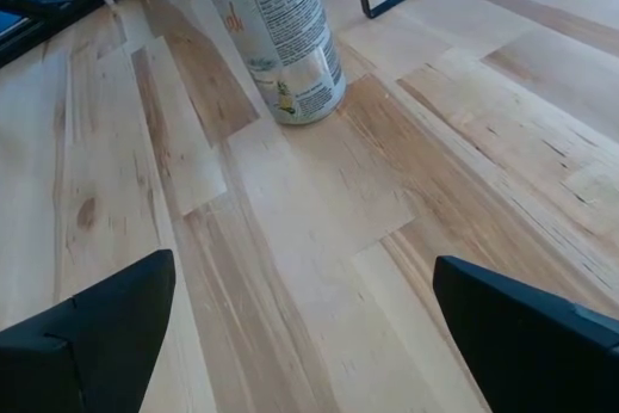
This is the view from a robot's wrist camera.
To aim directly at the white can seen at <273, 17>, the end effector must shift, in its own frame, up.
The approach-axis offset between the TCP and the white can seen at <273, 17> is 129 mm.
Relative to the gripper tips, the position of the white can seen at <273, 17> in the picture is higher.
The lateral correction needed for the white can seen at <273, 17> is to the left.
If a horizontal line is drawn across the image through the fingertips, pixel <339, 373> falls below it.
